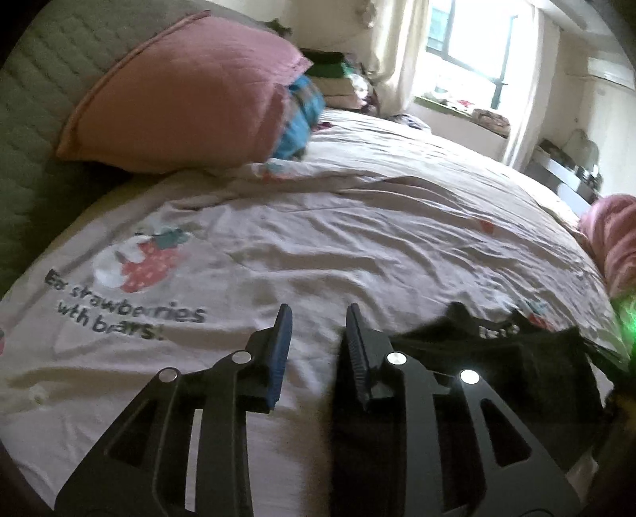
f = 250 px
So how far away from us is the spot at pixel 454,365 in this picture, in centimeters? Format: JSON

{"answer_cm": 15.3}

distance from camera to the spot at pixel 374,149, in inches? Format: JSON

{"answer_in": 30.1}

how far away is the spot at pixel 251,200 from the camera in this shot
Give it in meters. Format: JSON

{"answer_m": 0.382}

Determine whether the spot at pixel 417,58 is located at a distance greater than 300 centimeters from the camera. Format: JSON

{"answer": false}

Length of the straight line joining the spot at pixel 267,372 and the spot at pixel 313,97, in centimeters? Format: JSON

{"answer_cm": 69.0}

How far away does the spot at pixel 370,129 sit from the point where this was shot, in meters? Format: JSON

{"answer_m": 1.017}

